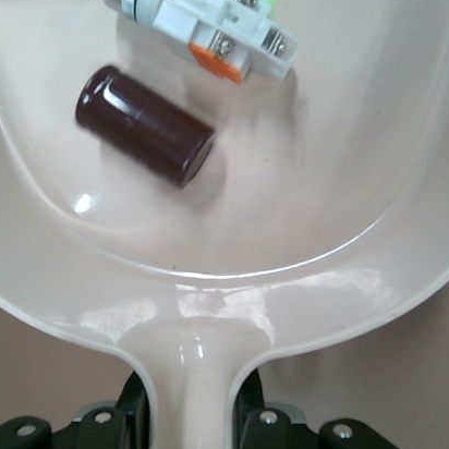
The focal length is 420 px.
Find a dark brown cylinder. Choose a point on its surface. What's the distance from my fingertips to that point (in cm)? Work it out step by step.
Where the fingertips would meet: at (195, 400), depth ≈ 16.4 cm
Dark brown cylinder: at (118, 108), depth ≈ 19.5 cm
Forward = object depth - fingertip depth = 19.5 - 16.4 = 3.1 cm
Right of the fingertips ≈ -3.8 cm
Down from the fingertips ≈ -12.4 cm
Distance = sqrt(forward^2 + right^2 + down^2) = sqrt(3.1^2 + (-3.8)^2 + (-12.4)^2) = 13.3 cm
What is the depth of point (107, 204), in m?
0.211
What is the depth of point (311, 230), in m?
0.203
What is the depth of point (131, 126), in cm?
19.6
